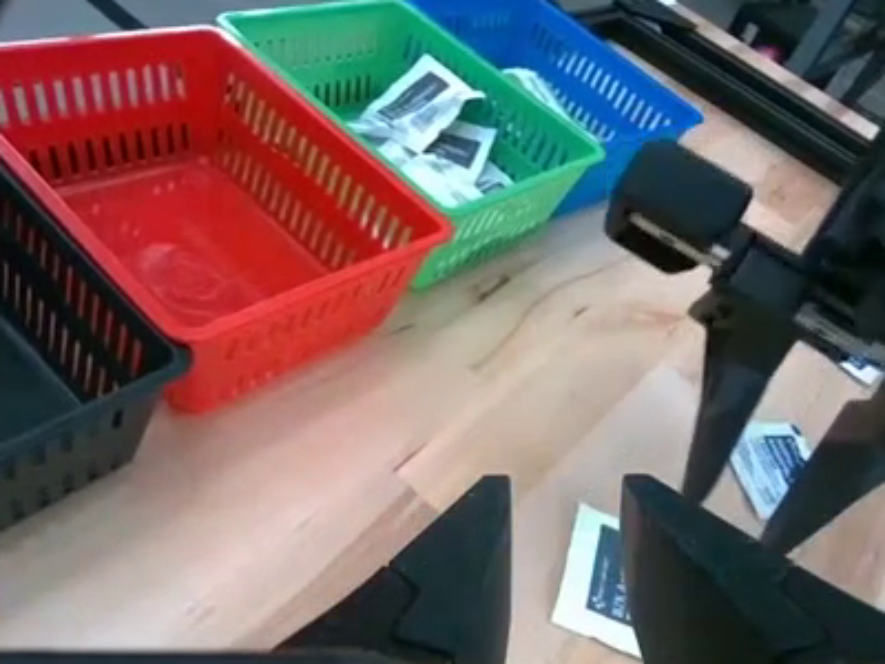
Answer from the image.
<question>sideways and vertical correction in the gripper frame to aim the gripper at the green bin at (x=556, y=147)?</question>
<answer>Move the gripper 0.014 meters to the right and 0.046 meters up.</answer>
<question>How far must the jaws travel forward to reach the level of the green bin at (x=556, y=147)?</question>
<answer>Still 0.272 meters.</answer>
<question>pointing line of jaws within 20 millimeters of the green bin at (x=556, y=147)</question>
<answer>no</answer>
